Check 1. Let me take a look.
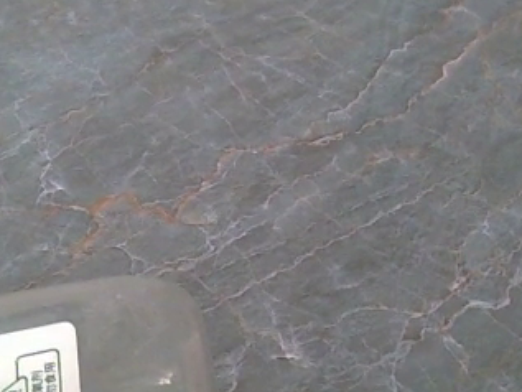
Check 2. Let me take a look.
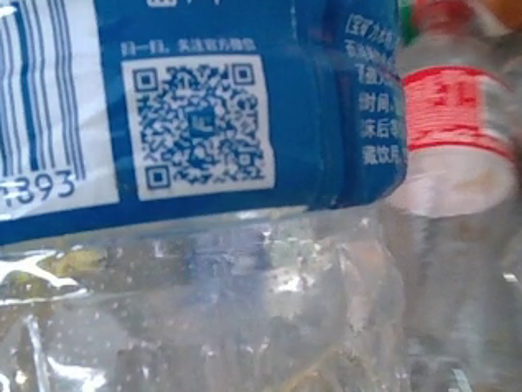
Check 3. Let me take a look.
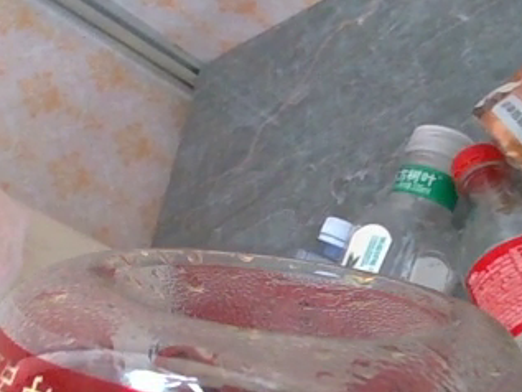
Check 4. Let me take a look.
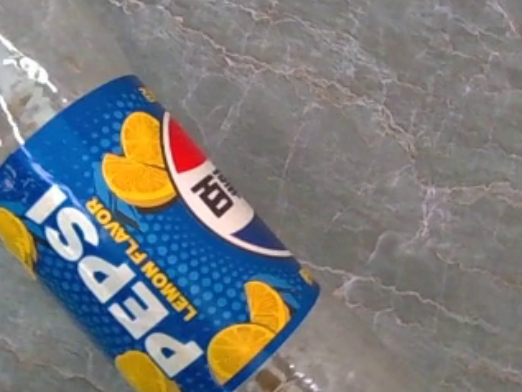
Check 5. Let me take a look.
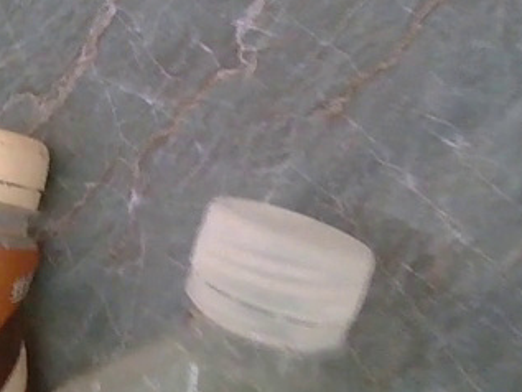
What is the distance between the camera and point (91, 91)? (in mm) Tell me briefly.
Approximately 176mm.
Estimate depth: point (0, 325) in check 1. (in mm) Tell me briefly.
That's 184mm.
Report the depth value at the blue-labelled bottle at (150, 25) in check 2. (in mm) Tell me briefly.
Roughly 67mm from the viewpoint.
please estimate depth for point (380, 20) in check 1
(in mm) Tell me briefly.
Depth: 289mm.
